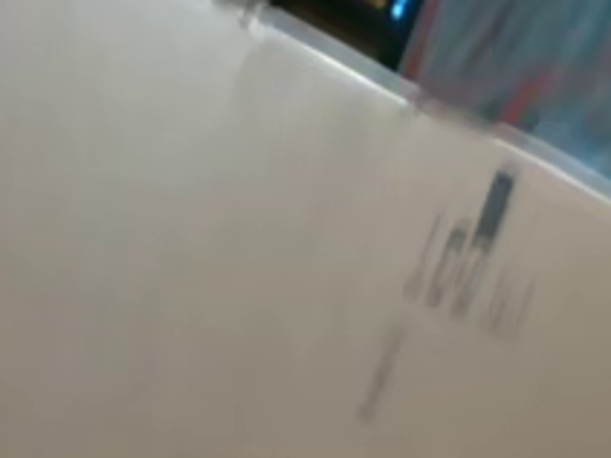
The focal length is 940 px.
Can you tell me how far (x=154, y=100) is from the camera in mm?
662

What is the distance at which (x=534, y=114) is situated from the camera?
6.476 ft

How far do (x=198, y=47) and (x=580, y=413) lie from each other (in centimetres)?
43.7

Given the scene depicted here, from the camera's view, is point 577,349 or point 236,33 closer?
point 236,33

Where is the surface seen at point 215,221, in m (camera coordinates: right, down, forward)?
(-0.066, -0.004, 0.677)

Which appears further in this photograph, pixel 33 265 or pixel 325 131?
pixel 325 131

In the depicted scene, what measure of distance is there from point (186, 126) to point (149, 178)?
47 mm

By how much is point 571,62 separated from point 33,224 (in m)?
1.524

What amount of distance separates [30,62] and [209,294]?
0.658 ft

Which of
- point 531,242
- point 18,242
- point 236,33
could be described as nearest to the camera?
point 18,242

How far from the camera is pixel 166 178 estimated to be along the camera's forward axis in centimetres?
66.3

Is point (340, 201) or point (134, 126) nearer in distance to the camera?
point (134, 126)

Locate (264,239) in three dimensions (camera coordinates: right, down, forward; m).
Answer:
(-0.031, 0.008, 0.692)

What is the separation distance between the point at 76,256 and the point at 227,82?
0.545 feet

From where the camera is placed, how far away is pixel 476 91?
2223 mm

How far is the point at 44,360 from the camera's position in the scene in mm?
620

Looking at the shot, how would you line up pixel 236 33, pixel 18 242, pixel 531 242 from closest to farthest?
pixel 18 242, pixel 236 33, pixel 531 242

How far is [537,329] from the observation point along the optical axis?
79.0 cm

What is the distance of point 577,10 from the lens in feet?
6.558

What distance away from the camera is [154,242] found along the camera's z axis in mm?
657

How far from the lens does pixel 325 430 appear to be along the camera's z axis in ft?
2.315

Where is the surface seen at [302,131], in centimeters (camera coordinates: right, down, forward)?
(-0.4, -7.0, 70.9)

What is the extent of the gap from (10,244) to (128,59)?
153 millimetres
